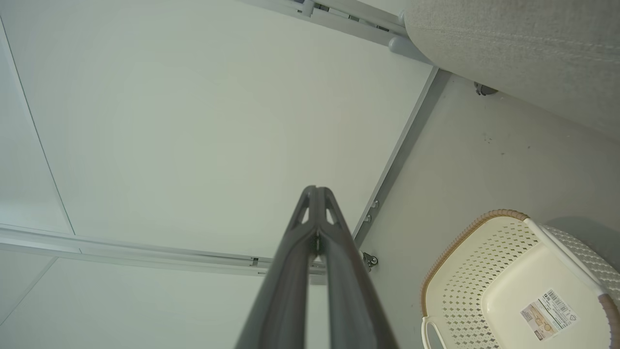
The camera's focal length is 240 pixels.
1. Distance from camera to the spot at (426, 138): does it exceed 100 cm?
No
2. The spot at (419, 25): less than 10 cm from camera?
No
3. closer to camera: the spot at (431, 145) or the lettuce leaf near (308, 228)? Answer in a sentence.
The camera can't see the lettuce leaf from here.
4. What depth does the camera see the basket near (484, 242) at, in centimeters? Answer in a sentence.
The basket near (484, 242) sits about 41.7 cm away.
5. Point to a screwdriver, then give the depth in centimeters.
No screwdriver in view, so I can't say.
